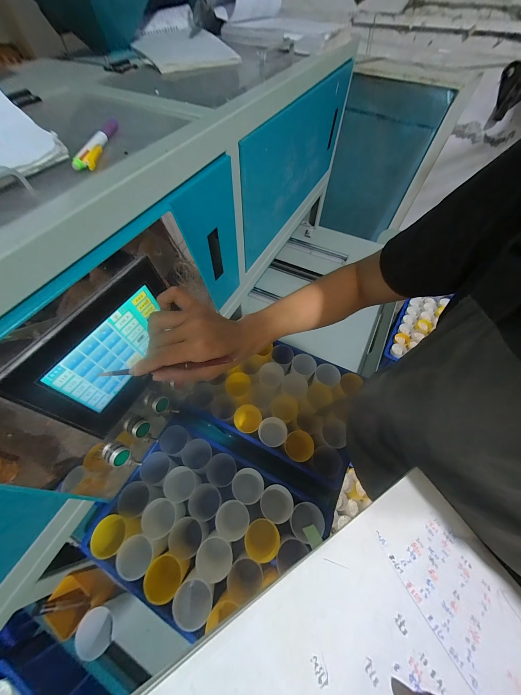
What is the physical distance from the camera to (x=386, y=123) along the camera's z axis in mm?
1008

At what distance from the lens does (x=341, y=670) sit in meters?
0.13

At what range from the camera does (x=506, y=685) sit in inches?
5.92

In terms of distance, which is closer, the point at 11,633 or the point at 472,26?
the point at 11,633

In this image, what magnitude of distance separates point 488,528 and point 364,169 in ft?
4.52

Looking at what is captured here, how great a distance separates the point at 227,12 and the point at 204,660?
43.50 inches

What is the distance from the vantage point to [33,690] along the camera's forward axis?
0.36 metres

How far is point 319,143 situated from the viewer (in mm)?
748

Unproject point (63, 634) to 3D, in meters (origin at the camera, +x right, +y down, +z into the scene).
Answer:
(-0.344, 0.502, 0.420)

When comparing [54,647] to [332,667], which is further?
[54,647]

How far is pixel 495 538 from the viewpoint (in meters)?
0.20

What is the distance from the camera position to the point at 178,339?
253 millimetres

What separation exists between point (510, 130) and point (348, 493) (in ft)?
5.11

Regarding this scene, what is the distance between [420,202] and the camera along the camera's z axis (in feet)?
4.07

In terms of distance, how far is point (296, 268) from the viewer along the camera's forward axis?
992 mm

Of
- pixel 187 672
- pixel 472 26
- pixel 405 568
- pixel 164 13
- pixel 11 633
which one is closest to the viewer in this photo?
pixel 187 672

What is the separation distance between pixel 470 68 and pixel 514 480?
142.8 cm

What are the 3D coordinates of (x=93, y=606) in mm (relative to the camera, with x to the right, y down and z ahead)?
(-301, 467, 433)

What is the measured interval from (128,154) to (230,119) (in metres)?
0.18

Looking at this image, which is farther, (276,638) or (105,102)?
(105,102)

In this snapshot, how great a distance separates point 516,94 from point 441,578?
1.46 m

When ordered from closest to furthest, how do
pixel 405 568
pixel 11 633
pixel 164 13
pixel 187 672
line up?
1. pixel 187 672
2. pixel 405 568
3. pixel 11 633
4. pixel 164 13

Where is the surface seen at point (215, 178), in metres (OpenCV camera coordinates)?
(-0.074, -0.278, 0.396)
